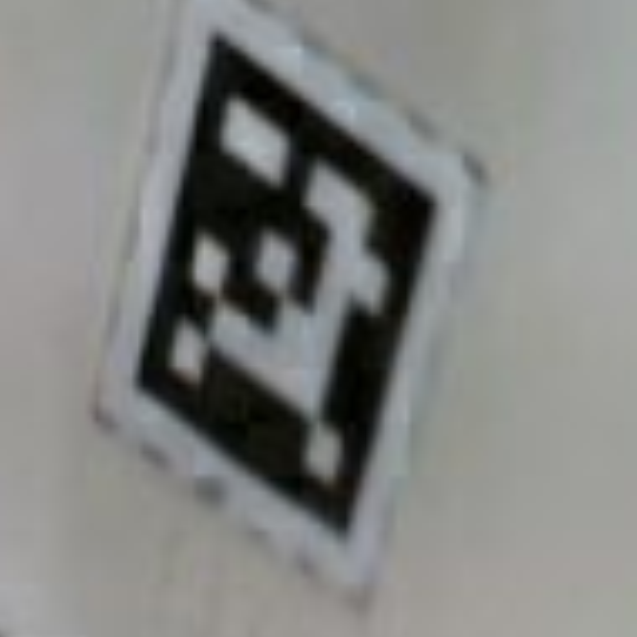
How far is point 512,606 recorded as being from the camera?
94mm

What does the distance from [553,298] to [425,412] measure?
12 millimetres

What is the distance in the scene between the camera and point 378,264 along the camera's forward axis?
86 mm

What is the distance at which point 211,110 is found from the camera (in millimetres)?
84

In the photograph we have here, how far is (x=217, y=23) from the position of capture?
83mm

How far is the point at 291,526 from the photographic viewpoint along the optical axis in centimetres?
9.3

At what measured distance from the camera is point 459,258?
0.086 metres

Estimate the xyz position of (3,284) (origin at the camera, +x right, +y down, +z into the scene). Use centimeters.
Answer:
(-2.6, -0.2, 9.0)

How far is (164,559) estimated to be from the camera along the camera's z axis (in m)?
0.095

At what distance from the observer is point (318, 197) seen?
8.5 centimetres

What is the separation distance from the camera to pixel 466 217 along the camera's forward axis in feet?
0.279

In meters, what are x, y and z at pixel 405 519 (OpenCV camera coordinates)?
(0.008, 0.010, 0.092)

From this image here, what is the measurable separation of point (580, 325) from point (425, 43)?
19mm

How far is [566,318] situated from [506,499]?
1.1 cm

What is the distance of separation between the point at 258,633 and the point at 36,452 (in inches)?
0.82

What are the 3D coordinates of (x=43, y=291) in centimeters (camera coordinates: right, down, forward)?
(-2.2, -0.1, 9.0)

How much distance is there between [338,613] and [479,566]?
13 mm
